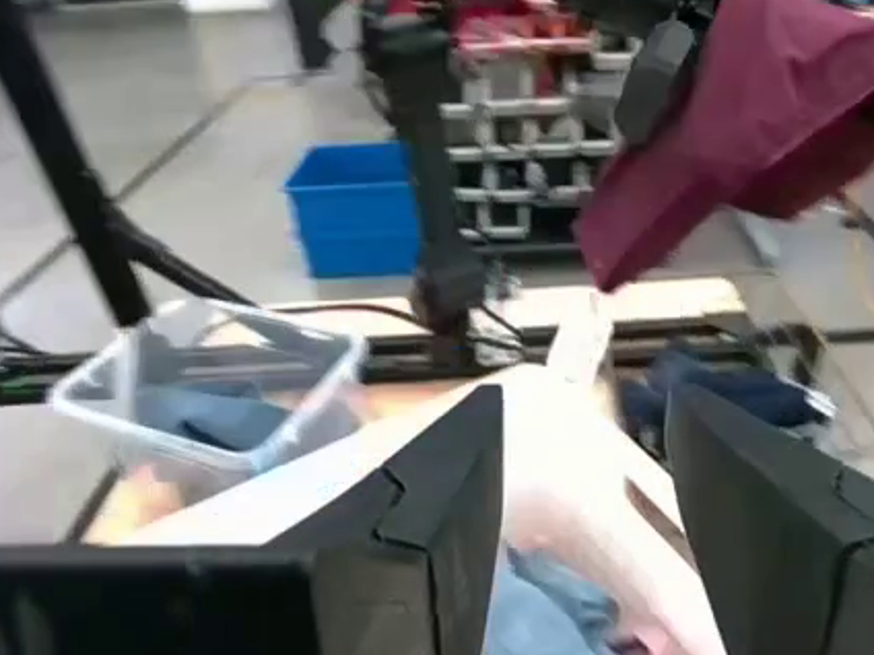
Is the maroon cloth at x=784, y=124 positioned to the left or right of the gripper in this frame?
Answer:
right
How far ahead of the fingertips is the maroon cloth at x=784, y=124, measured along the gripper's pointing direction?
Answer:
22.2cm
